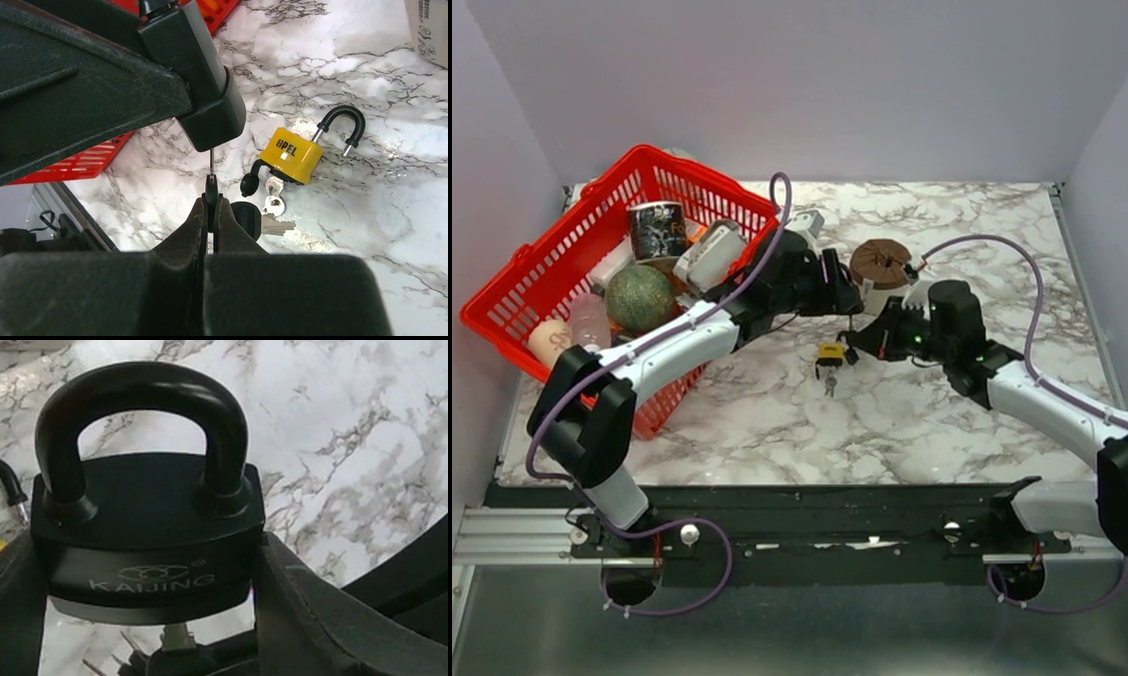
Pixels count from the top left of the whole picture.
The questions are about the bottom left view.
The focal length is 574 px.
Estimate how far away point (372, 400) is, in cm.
47.7
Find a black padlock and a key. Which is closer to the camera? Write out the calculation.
Black padlock: pixel (146, 520), depth ≈ 12.8 cm
Key: pixel (183, 640), depth ≈ 18.3 cm
Compare the depths: 12.8 < 18.3
Answer: black padlock
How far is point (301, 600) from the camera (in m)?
0.097
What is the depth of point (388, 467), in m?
0.484
